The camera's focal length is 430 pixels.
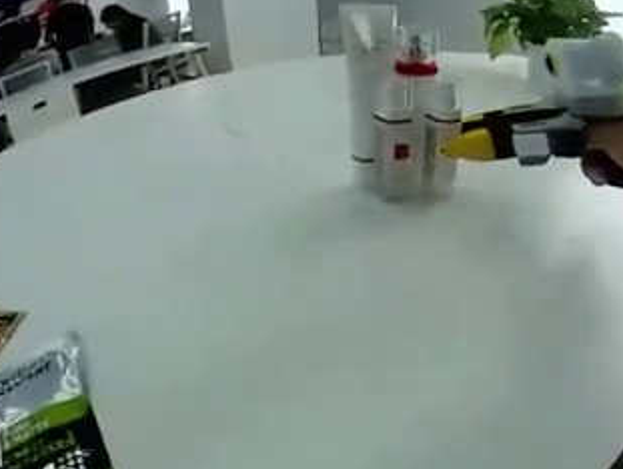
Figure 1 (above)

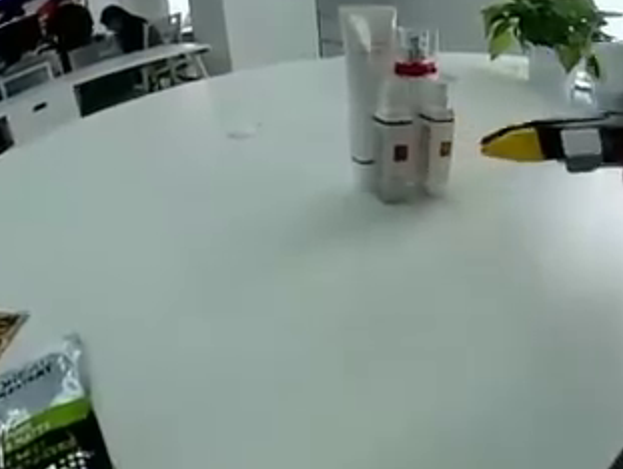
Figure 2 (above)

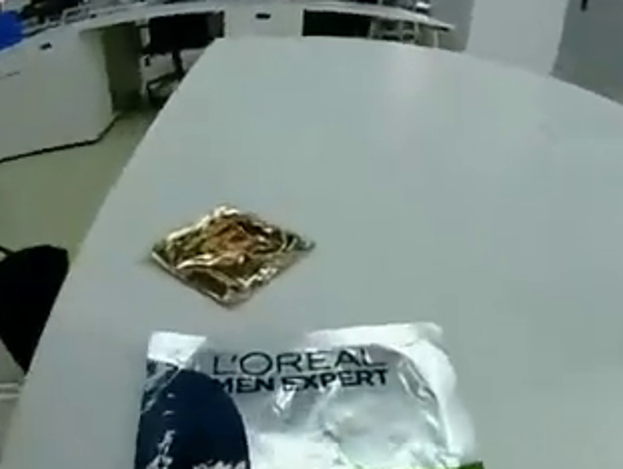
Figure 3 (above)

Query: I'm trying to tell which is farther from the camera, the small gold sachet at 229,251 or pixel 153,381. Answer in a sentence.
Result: The small gold sachet at 229,251 is deeper.
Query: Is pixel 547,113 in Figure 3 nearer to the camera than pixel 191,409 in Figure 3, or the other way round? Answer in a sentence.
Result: That would be pixel 191,409 in Figure 3.
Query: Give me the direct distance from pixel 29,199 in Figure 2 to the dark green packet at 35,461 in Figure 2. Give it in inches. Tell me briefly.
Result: 18.6 inches or so.
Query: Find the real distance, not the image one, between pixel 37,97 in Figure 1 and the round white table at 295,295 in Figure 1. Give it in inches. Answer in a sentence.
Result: It's about 92.7 inches.
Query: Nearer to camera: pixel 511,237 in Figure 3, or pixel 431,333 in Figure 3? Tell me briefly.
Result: Pixel 431,333 in Figure 3, it seems.
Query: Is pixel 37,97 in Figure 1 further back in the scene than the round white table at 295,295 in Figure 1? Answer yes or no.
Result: yes
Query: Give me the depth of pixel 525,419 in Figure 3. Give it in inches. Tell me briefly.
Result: About 5.5 inches.
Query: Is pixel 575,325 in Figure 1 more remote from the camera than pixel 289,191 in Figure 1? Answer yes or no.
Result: no
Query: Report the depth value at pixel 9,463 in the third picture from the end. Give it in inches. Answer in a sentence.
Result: Its depth is about 6.9 inches.
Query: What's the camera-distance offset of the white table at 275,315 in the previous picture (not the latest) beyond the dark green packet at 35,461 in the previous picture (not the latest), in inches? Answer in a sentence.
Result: It's 3.8 inches farther away.
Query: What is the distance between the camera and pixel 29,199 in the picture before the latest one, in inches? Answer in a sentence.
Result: The camera is 20.8 inches from pixel 29,199 in the picture before the latest one.
